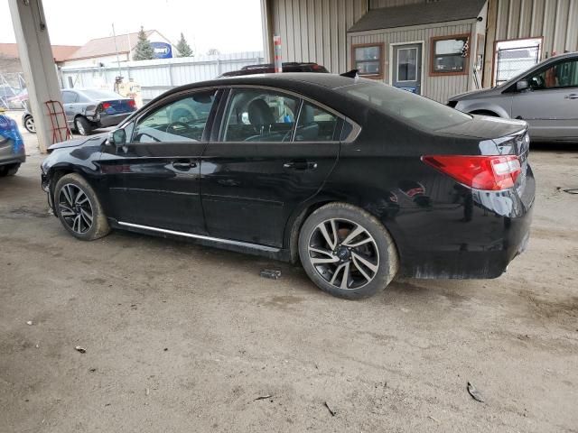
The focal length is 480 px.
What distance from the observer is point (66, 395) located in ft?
8.29

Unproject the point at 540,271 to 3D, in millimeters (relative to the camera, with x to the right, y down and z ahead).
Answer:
(1995, 433, 3777)

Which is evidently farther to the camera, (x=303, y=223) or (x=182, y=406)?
(x=303, y=223)

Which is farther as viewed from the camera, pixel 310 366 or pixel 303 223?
pixel 303 223

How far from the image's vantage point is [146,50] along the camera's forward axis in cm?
6238

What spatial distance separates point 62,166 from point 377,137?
330 cm

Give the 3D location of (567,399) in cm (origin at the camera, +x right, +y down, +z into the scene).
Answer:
(136, 89, 232)

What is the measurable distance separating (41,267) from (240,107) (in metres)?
2.36

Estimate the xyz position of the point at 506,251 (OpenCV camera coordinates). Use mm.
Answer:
(1312, 210, 2877)

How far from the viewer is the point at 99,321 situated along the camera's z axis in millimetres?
3277

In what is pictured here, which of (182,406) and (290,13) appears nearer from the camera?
(182,406)

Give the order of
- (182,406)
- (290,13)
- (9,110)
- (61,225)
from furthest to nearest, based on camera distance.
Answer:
(9,110) > (290,13) > (61,225) > (182,406)

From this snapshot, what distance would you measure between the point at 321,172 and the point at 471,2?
10.8 metres

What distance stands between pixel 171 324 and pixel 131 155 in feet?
5.56

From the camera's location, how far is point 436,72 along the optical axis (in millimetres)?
11961

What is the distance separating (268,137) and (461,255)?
1570mm

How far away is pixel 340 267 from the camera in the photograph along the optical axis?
11.0ft

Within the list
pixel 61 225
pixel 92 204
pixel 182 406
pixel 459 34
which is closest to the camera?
pixel 182 406

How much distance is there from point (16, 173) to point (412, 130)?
842 cm

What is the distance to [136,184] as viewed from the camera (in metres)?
4.18

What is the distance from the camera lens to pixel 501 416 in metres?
2.24

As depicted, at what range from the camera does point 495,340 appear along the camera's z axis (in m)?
2.85

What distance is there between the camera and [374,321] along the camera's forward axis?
312 centimetres
